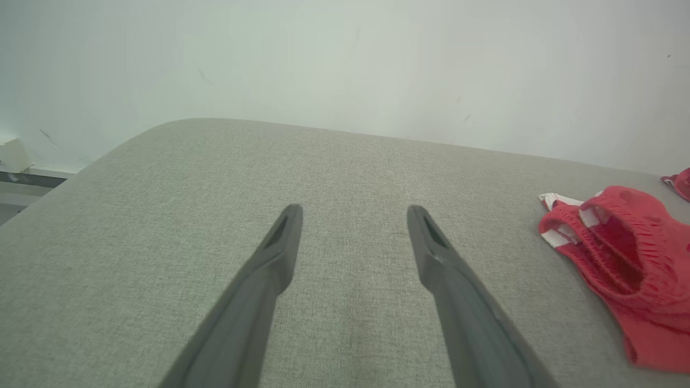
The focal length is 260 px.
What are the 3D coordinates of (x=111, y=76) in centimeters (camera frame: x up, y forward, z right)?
(29.4, 56.7, -53.2)

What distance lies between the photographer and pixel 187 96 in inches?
23.13

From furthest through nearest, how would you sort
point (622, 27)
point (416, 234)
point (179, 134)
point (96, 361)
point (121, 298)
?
1. point (622, 27)
2. point (179, 134)
3. point (121, 298)
4. point (96, 361)
5. point (416, 234)

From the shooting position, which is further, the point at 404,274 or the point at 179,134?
the point at 179,134

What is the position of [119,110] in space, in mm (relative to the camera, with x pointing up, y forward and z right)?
(230, 613, -549)

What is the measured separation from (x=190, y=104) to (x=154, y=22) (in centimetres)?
16.6

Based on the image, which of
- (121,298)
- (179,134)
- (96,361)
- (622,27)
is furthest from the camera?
(622,27)

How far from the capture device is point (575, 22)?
1.548ft

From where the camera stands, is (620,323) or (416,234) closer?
(416,234)

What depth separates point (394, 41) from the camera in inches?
20.10

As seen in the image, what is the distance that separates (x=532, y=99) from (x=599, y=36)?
15.9cm

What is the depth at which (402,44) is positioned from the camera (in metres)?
0.512

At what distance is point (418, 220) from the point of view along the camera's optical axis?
0.100 meters

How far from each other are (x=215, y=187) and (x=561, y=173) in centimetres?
47.2

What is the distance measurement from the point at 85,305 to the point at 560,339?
325 mm

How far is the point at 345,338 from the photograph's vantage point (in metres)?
0.165

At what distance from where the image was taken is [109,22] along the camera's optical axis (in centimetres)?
50.5

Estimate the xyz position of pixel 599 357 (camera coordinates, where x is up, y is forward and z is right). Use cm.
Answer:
(-10.5, 16.7, 17.4)

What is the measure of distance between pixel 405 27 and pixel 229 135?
15.44 inches

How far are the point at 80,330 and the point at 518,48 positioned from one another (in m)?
0.735

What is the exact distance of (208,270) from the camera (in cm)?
19.3

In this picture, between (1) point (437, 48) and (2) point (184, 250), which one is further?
(1) point (437, 48)

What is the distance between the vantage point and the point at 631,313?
177mm
